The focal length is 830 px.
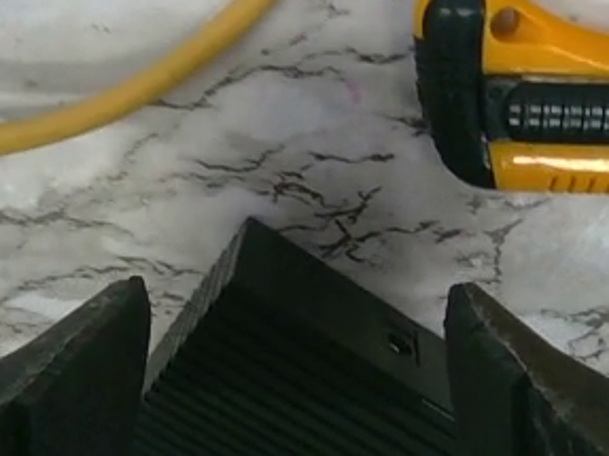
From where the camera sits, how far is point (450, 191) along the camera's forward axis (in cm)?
16.9

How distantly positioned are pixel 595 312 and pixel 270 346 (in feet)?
0.240

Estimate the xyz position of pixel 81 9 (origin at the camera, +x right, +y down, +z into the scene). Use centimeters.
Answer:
(-4.3, -4.2, 15.9)

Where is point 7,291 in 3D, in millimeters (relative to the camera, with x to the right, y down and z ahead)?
(-65, 14, 184)

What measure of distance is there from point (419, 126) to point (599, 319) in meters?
0.059

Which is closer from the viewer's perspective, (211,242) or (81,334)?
(81,334)

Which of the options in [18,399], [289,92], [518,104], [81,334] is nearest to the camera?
[18,399]

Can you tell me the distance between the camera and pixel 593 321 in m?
0.179

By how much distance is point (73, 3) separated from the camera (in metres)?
0.159

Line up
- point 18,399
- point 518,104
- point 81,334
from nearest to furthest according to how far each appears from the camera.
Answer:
1. point 18,399
2. point 81,334
3. point 518,104

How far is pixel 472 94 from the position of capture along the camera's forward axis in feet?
0.472

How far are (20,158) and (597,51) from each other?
114mm

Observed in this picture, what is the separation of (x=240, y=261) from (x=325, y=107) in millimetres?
35

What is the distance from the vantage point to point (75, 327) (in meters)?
0.121

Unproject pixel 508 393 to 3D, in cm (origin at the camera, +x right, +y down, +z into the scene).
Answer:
(2.3, 1.9, 9.5)

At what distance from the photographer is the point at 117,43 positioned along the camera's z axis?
0.529 ft

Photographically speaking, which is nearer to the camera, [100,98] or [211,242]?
[100,98]

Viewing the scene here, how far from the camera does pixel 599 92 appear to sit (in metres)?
0.141

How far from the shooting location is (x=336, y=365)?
15.4cm

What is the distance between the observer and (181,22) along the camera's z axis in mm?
159

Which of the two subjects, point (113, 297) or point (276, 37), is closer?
point (113, 297)

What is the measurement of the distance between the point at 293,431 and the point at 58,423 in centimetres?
6.7
